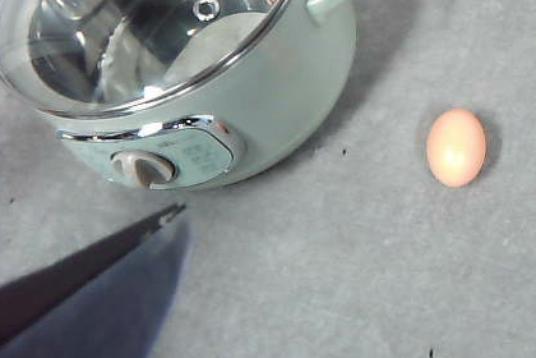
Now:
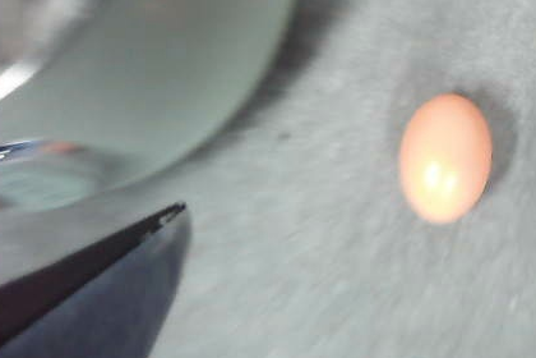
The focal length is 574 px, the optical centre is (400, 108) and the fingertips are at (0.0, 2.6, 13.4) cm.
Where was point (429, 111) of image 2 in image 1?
[444, 119]
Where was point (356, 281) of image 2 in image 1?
[398, 237]
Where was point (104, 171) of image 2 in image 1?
[242, 151]
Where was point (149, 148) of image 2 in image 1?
[268, 141]
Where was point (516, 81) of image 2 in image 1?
[499, 108]
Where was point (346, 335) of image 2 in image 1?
[393, 271]
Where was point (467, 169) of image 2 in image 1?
[471, 150]
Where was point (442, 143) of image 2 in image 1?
[454, 135]
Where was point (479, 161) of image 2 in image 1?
[478, 147]
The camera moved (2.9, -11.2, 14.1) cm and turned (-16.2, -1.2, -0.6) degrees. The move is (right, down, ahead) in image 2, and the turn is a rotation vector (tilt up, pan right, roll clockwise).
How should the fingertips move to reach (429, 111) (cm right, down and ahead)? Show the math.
Same point in image 1: (444, 119)
Lens distortion: small
Without the rotation = (444, 119) rotated by (16.2, 1.2, 0.6) degrees = (459, -46)
Shift in y = -46 − 111 = -157 px
Pixels from centre = -46 − 108 = -154 px
Depth = (focal length × move down − pixels from centre × move ahead) / shift = (574 × (-11.2) − (-154) × 14.1) / (-157) = (-6428.8 − (-2171.4)) / (-157) = -4257.4 / (-157) = 27.1 cm
Right of the camera = (x − centre x) × depth / focal length = (429 − 400) × 27.1 / 574 = 1.4 cm
Down from the camera = (y − centre y) × depth / focal length = (111 − 108) × 27.1 / 574 = 0.1 cm
From the fingertips = (right, down, depth) − fingertips = (1.4, 0.1, 27.1) − (0.0, 2.6, 13.4) = (1.4, -2.5, 13.7) cm
Between the fingers? no
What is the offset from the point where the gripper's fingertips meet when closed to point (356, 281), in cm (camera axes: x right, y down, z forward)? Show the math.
Same point in image 1: (398, 237)
Lens distortion: small
Without the rotation = (398, 237) rotated by (16.2, 1.2, 0.6) degrees = (410, 73)
Shift in y = 73 − 281 = -208 px
Pixels from centre = 73 − 108 = -35 px
Depth = (focal length × move down − pixels from centre × move ahead) / shift = (574 × (-11.2) − (-35) × 14.1) / (-208) = (-6428.8 − (-493.5)) / (-208) = -5935.3 / (-208) = 28.5 cm
Right of the camera = (x − centre x) × depth / focal length = (356 − 400) × 28.5 / 574 = -2.2 cm
Down from the camera = (y − centre y) × depth / focal length = (281 − 108) × 28.5 / 574 = 8.6 cm
From the fingertips = (right, down, depth) − fingertips = (-2.2, 8.6, 28.5) − (0.0, 2.6, 13.4) = (-2.2, 6.0, 15.1) cm
Between the fingers? no
